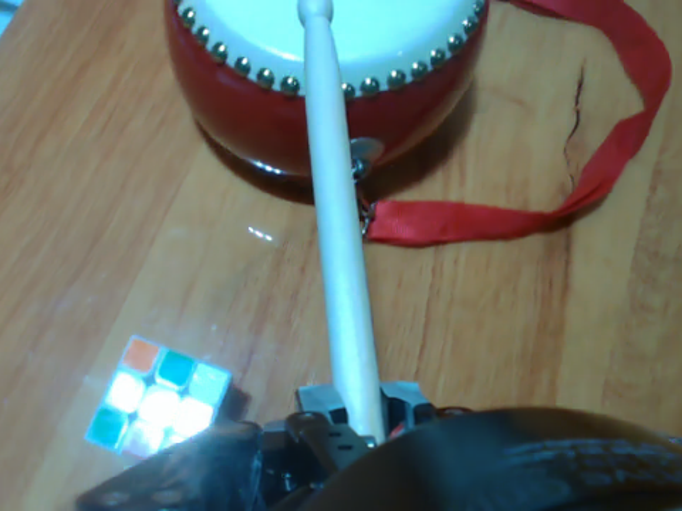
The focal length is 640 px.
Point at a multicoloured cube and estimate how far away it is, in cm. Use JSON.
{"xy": [162, 399], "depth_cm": 30.9}
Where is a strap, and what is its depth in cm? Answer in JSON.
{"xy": [431, 222], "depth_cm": 38.2}
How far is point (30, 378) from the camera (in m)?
0.371
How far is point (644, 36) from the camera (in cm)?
41.6
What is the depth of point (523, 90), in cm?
41.5
